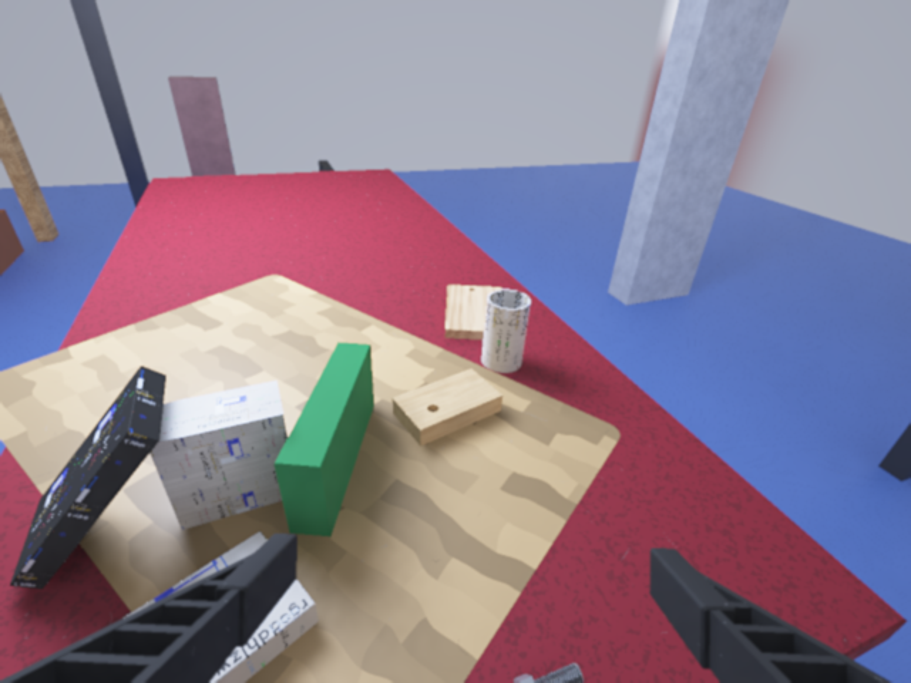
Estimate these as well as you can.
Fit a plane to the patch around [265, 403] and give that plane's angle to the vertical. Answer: about 90 deg
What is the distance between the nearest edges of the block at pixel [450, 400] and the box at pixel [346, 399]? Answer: about 0.022 meters
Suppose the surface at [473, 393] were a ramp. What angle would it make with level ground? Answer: about 0 deg
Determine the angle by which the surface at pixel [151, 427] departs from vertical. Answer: about 47 deg
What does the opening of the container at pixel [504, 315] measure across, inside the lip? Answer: about 0.047 meters
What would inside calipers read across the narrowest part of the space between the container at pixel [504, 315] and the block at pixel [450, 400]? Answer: about 0.039 meters
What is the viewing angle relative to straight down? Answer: about 58 deg
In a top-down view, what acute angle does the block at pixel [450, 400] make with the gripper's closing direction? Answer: about 37 deg
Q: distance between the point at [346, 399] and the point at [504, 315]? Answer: about 0.216 meters
